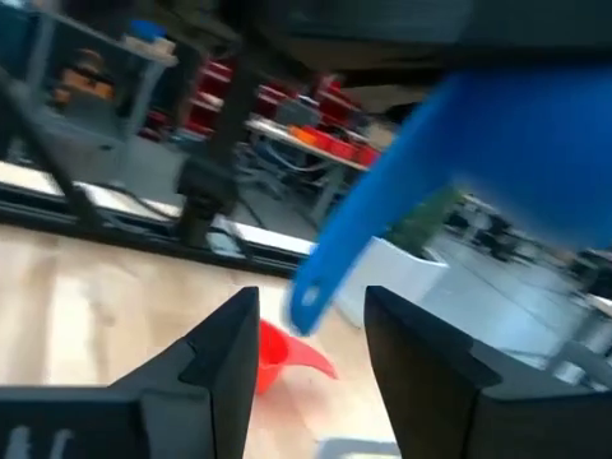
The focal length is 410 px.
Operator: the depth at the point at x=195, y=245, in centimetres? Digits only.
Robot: 57.8
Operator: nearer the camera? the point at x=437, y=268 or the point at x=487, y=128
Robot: point at x=487, y=128
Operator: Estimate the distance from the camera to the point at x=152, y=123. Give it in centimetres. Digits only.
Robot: 338.4
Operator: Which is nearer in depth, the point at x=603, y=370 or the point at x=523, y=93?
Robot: point at x=523, y=93
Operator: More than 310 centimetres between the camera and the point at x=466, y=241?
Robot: Yes
